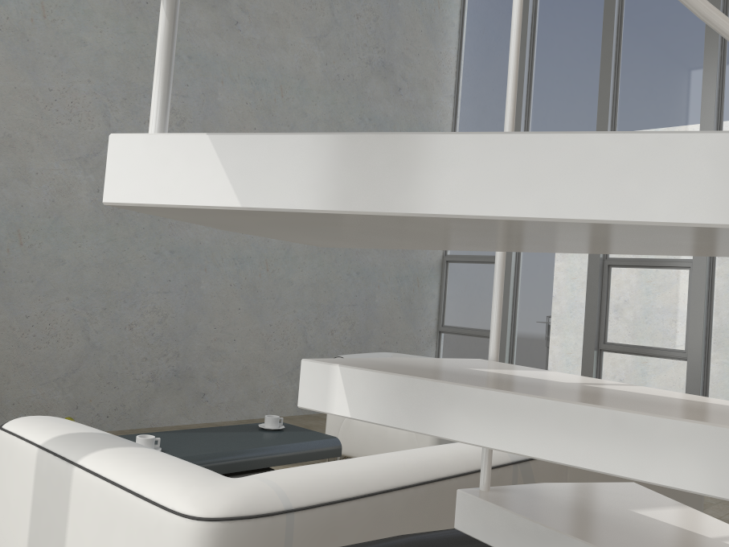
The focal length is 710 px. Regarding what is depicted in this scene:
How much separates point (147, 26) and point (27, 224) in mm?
1694

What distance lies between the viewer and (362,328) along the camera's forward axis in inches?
273

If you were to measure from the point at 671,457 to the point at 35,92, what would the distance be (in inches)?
190

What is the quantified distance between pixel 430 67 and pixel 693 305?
11.7 ft

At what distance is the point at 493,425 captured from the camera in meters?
0.71

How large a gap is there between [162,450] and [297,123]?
12.7 ft

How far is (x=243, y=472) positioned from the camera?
3.14 metres

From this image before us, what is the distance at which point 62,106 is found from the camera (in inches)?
185

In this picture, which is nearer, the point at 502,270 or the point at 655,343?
the point at 502,270

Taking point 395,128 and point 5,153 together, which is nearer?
point 5,153

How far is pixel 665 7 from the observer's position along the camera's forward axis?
6398 millimetres

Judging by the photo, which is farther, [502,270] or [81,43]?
[81,43]

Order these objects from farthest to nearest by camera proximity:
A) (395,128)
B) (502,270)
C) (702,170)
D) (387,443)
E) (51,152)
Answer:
1. (395,128)
2. (51,152)
3. (387,443)
4. (502,270)
5. (702,170)

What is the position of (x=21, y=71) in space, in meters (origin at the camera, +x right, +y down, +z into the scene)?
(-2.20, -1.29, 4.51)

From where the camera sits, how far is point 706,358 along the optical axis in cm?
592

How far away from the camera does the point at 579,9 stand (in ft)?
22.9

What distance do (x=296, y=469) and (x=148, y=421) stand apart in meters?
4.11

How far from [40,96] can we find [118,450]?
3.78 meters

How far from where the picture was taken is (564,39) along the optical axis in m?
7.06

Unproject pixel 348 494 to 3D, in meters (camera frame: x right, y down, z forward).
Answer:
(-0.03, 0.45, 1.46)

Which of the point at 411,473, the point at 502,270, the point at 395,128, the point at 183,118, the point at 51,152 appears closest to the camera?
the point at 502,270

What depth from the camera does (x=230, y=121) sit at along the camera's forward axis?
5.71 m

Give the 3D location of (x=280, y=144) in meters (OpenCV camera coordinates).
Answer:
(-0.06, -0.10, 0.53)
